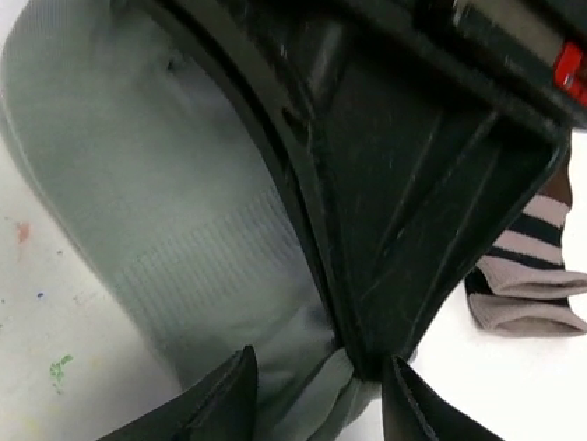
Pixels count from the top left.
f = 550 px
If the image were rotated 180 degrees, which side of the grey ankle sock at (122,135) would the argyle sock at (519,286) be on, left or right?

left

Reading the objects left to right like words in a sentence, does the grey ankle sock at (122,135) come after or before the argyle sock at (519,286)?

before

